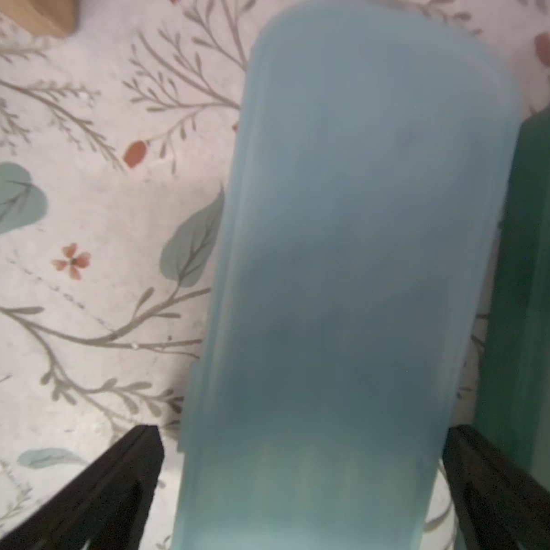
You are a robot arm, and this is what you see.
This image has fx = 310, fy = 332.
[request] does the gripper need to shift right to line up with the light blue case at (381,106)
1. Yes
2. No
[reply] 1
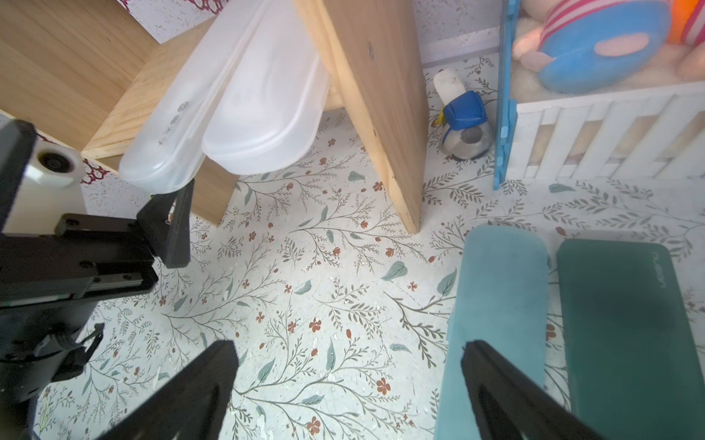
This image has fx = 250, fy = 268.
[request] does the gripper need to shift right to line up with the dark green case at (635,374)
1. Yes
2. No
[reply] 1
